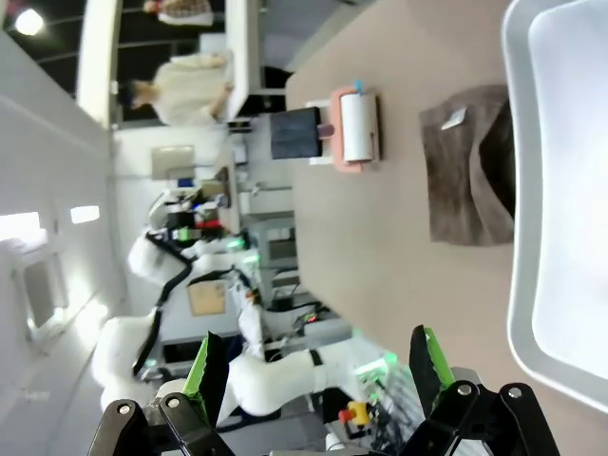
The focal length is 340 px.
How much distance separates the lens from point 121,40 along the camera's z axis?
4.629m

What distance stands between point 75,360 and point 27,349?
94.3 cm

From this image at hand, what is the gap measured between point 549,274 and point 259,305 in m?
2.233

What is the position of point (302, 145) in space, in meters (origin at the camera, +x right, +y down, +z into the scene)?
(-0.003, -0.146, 0.554)

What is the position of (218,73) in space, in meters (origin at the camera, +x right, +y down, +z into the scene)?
(-0.557, -1.057, 2.055)

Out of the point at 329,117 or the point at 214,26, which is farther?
the point at 214,26

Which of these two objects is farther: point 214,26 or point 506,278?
point 214,26

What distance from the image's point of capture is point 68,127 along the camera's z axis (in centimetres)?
329.5

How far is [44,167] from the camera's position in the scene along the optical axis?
2.647m

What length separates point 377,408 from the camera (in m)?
0.858

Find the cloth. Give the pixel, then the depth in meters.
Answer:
[465, 167], 0.335 meters

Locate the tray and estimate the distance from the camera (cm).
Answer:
(519, 190), 26.5 cm

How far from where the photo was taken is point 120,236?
5.148 m

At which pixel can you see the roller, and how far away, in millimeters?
(353, 129), 507 millimeters

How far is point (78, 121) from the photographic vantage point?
11.986 ft

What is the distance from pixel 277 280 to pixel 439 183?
1.996 m

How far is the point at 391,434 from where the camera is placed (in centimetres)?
80.4

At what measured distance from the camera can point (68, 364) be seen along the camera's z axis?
2.541 m

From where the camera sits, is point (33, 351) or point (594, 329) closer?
point (594, 329)

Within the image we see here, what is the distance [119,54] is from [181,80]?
13.333ft
